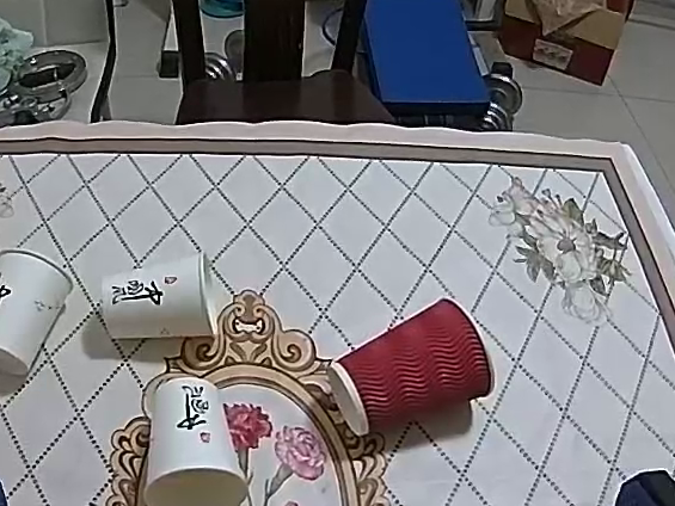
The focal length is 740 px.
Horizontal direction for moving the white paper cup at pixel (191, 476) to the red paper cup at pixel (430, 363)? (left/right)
Right
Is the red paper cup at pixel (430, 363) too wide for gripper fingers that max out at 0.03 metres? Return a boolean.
True
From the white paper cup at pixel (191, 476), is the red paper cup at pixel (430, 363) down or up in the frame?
Up
